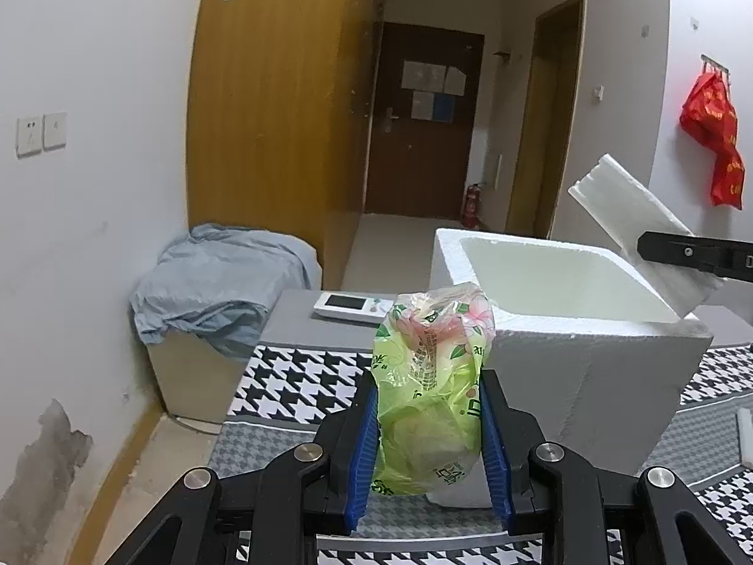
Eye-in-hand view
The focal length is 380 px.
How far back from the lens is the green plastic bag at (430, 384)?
Close to 11.0 cm.
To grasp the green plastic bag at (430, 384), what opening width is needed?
Something like 3.2 cm.
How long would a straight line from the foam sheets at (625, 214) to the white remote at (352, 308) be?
Roughly 35.5 cm.
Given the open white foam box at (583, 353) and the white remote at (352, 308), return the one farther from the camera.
I think the white remote.
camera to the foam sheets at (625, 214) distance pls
It's roughly 21.5 cm from the lens.
